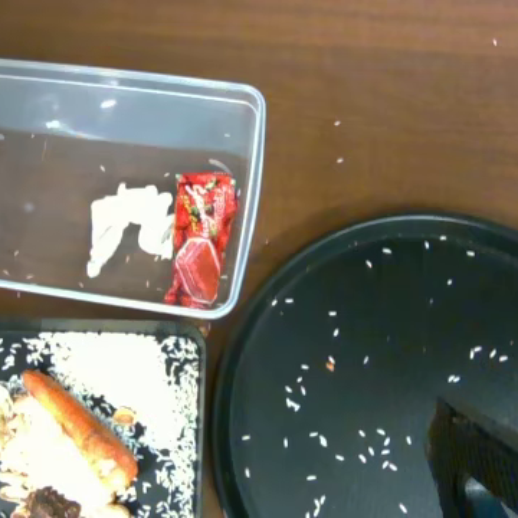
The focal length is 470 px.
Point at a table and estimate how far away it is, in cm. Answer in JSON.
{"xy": [392, 100], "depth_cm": 46.1}
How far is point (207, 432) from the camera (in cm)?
39.1
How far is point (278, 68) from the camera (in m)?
0.48
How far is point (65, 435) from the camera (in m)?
0.38
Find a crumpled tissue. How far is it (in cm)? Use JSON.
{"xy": [120, 229], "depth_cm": 44.6}
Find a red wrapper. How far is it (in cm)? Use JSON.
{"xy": [202, 241], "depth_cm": 41.6}
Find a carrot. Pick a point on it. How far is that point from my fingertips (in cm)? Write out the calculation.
Where the fingertips would meet: at (199, 425), depth ~ 9.5 cm
Carrot: at (81, 429), depth ~ 37.8 cm
Forward = object depth - fingertip depth = 37.8 - 9.5 = 28.3 cm
Right of the fingertips ~ -9.9 cm
Down from the fingertips ~ 10.3 cm
Straight-line distance = sqrt(forward**2 + right**2 + down**2) = sqrt(28.3**2 + (-9.9)**2 + 10.3**2) = 31.7 cm
